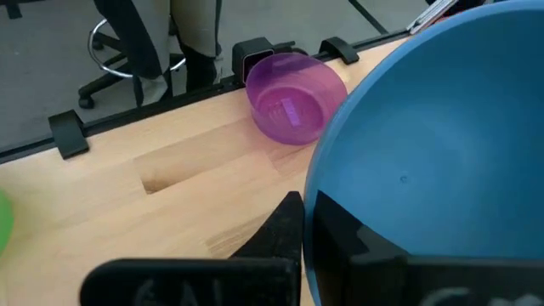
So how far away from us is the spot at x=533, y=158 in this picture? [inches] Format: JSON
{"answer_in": 5.4}
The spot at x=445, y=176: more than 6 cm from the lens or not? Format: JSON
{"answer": true}
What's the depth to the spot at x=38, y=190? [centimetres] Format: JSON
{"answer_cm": 26.4}
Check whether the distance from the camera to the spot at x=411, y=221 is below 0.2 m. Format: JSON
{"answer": true}
